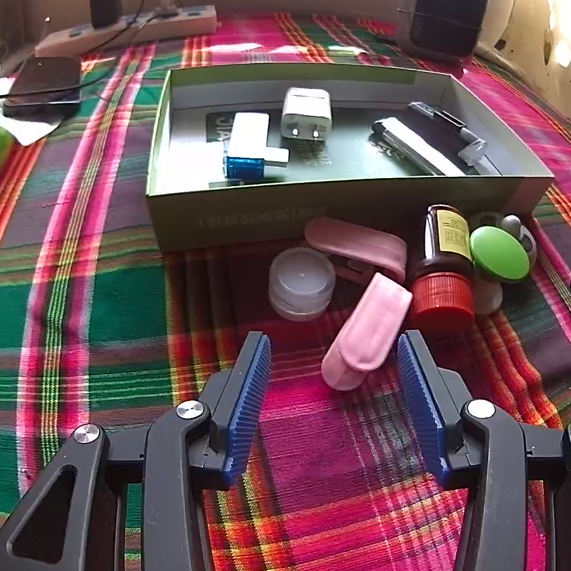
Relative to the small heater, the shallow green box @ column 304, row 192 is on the left in the image.
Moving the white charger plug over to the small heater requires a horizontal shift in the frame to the right.
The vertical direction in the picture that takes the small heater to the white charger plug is down.
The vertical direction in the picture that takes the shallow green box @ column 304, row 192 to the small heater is up.
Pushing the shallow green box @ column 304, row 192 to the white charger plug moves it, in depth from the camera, farther
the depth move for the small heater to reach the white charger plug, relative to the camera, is closer
